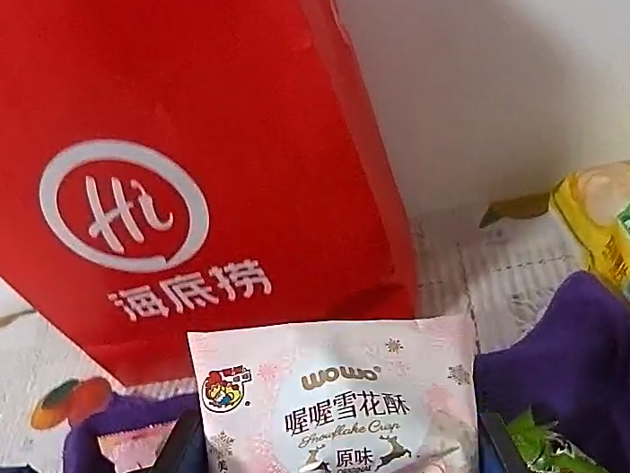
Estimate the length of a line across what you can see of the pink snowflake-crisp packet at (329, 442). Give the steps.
True span ~ 5.3 cm
Endpoints: (209, 455), (474, 427)
Span in pixels = sqrt((474 - 209)**2 + (455 - 427)**2) = 266 px
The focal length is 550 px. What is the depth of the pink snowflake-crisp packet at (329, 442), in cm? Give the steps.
Depth = focal length * true span / span in pixels = 550 * 5.3 / 266 = 11.0 cm
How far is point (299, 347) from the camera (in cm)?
11.2
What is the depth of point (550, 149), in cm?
36.7
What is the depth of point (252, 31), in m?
0.185
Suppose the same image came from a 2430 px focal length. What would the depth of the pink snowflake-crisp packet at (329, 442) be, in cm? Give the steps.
Depth = focal length * true span / span in pixels = 2430 * 5.3 / 266 = 48.4 cm
